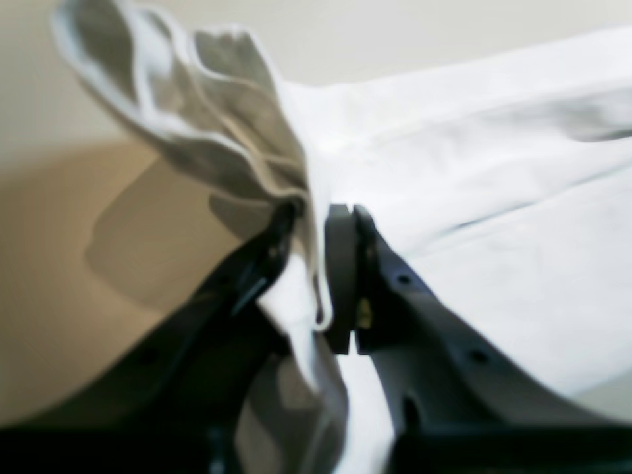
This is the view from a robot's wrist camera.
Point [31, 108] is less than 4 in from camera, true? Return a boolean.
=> false
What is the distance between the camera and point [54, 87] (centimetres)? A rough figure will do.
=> Maybe 22 cm.
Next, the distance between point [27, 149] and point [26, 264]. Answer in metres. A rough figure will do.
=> 0.07 m
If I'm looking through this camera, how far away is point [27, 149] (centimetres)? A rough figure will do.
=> It's 21 cm away.
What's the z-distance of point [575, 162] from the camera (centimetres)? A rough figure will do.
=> 22 cm, roughly.
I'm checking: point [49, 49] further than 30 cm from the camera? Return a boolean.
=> false
